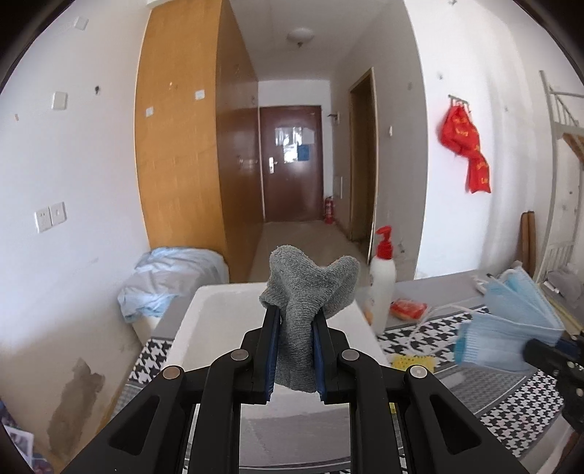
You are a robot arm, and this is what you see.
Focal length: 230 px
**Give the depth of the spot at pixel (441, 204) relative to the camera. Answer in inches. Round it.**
Approximately 47 in.

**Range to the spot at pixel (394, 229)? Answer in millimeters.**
Approximately 1681 mm.

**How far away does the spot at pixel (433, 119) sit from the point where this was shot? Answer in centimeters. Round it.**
Approximately 99 cm.

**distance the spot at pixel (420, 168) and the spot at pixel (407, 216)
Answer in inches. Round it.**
Approximately 15 in.

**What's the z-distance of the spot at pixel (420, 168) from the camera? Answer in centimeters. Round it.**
Approximately 120 cm.

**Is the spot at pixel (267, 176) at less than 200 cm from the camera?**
No.

